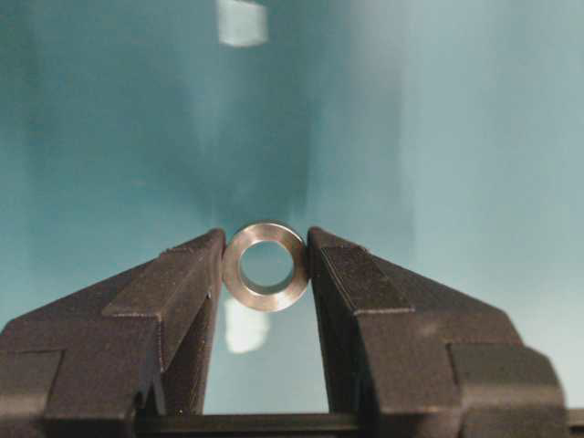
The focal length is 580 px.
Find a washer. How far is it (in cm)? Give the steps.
Location: (266, 298)
Opposite edges: (265, 222), (265, 311)
Span in the image = 311 − 222 = 89 px
Physical span ≈ 2.5 cm
Distance from the camera = focal length × physical span / span in the image = 580 × 2.5 / 89 = 16.3 cm
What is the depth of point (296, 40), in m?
0.158
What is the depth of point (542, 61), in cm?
15.9
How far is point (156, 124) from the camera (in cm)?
16.0
